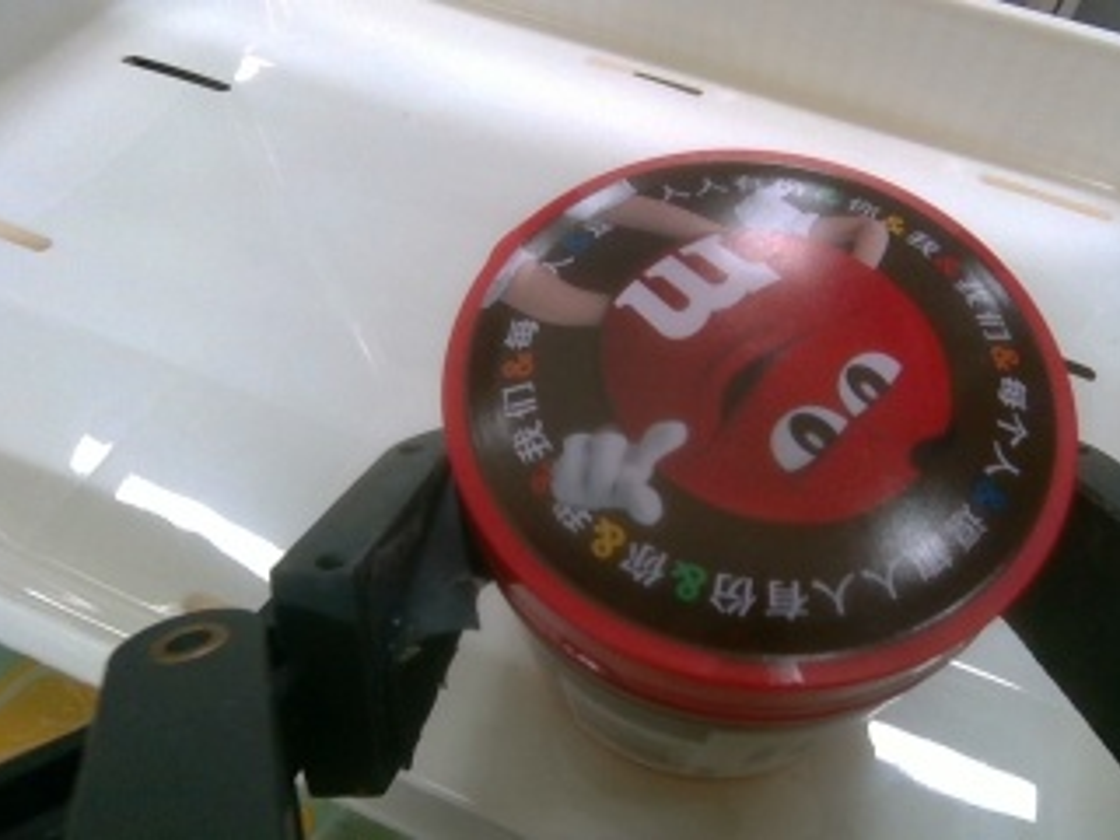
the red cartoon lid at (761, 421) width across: 0.059 m
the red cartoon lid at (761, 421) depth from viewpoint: 0.072 m
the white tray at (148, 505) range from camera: 0.175 m
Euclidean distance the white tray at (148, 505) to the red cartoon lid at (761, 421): 0.166 m
